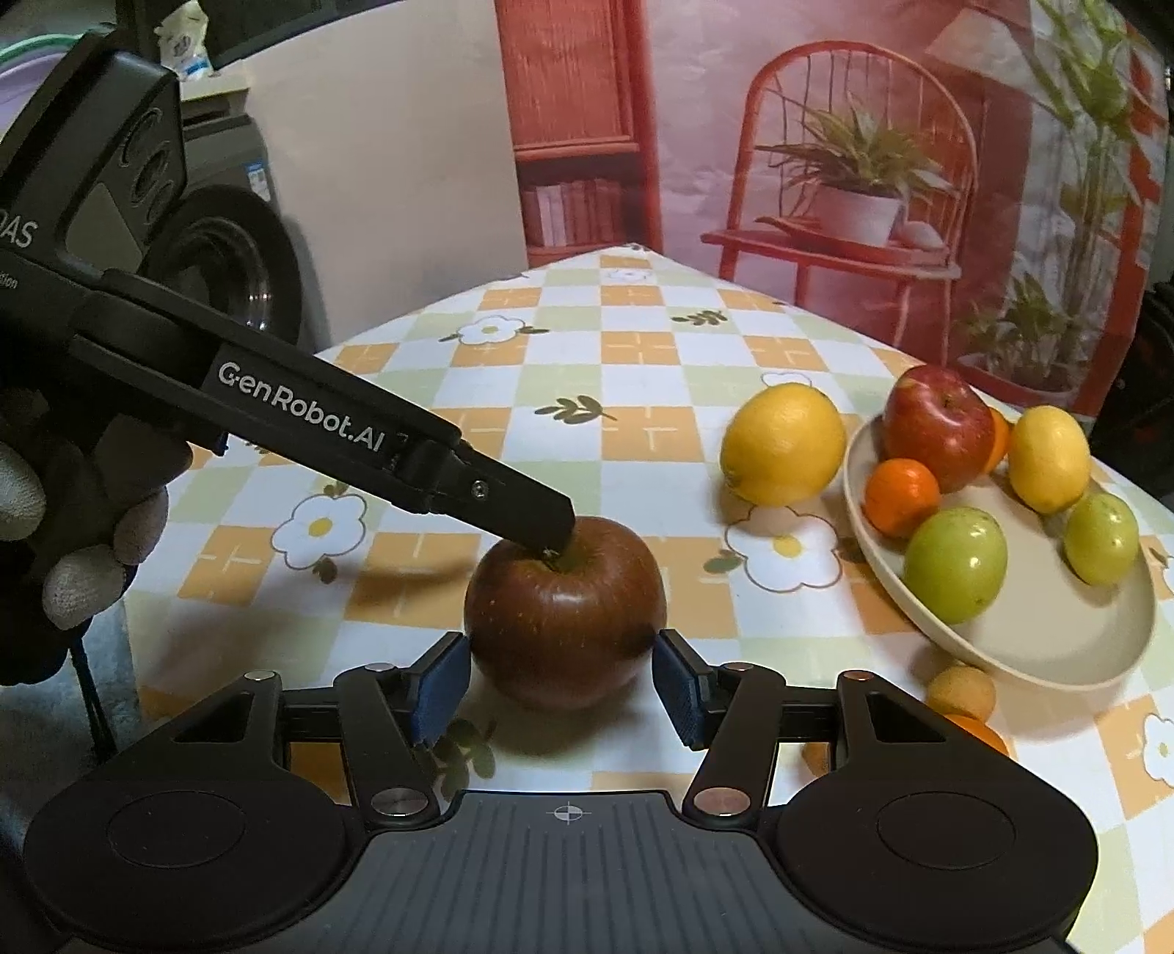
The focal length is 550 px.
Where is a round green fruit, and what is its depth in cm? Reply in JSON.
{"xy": [955, 558], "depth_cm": 17.0}
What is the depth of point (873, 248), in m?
0.694
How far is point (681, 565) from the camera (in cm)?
23.3
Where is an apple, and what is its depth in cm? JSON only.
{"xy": [560, 634], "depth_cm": 13.0}
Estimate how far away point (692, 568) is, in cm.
23.1
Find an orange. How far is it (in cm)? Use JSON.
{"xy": [902, 494], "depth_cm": 20.8}
